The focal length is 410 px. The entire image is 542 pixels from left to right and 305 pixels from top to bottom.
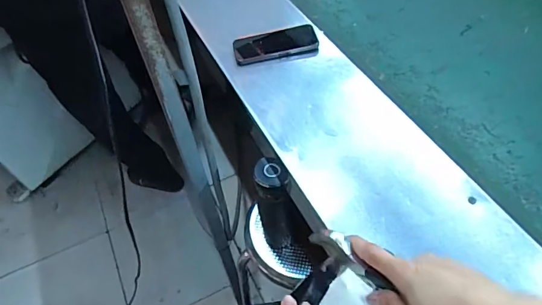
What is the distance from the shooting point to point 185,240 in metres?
1.44

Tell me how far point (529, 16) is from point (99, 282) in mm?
1485

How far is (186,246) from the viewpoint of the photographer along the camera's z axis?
142.5 centimetres

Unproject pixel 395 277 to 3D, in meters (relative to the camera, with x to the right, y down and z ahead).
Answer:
(0.105, 0.106, 0.342)

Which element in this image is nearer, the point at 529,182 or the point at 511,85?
the point at 529,182

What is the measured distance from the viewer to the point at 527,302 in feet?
0.90

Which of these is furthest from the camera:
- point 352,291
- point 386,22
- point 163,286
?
point 163,286

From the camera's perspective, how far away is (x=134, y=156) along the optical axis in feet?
5.15

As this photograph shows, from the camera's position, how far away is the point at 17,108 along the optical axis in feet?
4.40

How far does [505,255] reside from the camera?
0.53 meters

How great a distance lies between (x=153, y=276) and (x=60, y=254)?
1.212 ft

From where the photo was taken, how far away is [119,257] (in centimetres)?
145.7

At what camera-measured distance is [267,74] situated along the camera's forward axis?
789 mm

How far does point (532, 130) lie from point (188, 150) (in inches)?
23.13

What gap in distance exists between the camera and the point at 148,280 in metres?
1.37

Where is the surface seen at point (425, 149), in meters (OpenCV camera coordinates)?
(0.246, -0.004, 0.643)

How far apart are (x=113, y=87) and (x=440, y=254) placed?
119.7cm

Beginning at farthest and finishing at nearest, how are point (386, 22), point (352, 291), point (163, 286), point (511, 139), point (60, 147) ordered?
point (60, 147) > point (163, 286) > point (386, 22) > point (511, 139) > point (352, 291)

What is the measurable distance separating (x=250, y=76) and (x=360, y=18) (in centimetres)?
32.9

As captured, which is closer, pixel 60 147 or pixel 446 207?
pixel 446 207

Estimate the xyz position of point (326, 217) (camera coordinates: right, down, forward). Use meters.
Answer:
(0.082, 0.096, 0.593)

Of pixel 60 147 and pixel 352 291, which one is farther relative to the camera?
pixel 60 147

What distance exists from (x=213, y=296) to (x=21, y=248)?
796 mm
